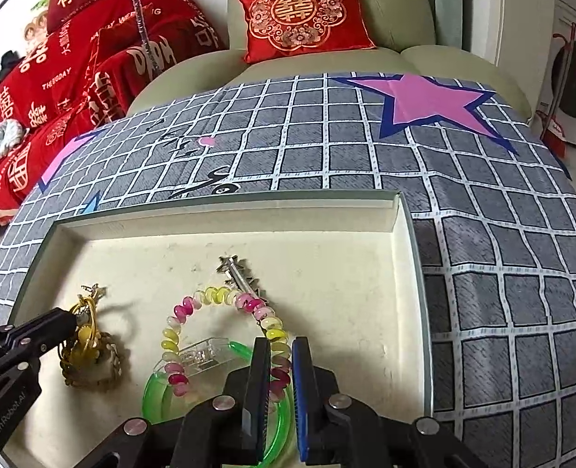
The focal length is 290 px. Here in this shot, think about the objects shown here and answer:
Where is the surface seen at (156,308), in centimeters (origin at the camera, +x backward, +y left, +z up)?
(-16.6, 8.5, -4.6)

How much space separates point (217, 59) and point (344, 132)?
0.724 meters

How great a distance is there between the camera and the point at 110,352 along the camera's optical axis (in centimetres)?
14.2

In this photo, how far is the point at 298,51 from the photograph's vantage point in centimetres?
75.1

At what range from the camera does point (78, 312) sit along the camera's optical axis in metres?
0.158

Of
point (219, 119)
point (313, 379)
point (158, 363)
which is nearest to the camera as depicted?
point (313, 379)

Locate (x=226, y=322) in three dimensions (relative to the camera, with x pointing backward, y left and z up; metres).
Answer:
(-0.153, 0.034, -0.049)

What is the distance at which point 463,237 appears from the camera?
16.5 centimetres

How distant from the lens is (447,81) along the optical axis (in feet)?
1.076

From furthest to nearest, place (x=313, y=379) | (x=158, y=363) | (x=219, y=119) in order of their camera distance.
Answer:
(x=219, y=119)
(x=158, y=363)
(x=313, y=379)

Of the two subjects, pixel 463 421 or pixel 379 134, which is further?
pixel 379 134

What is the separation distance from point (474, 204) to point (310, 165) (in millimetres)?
134

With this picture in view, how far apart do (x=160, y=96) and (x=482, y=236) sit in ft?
2.345

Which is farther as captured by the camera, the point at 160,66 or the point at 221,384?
the point at 160,66

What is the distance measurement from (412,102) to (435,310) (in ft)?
0.824

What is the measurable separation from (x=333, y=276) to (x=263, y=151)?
0.143 metres

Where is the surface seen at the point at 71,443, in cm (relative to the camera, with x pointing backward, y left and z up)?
(-10.9, 14.5, -13.2)

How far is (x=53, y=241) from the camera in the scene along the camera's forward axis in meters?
0.201

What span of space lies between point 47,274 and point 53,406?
119mm

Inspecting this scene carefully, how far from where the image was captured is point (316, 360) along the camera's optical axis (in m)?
0.134

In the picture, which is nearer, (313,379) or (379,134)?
(313,379)

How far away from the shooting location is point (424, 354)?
0.331 ft

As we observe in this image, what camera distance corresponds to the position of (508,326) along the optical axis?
0.409 feet
